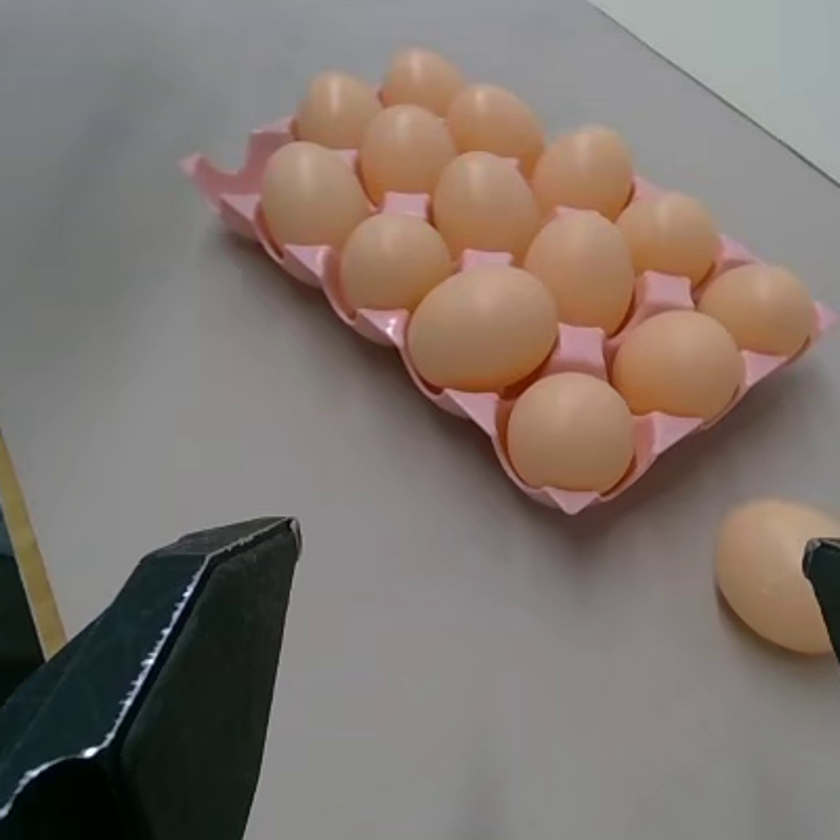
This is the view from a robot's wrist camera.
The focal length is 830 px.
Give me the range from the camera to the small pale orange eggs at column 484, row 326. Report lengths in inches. Looks like 10.0 in.
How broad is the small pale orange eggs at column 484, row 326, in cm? I'd estimate 4.7 cm.
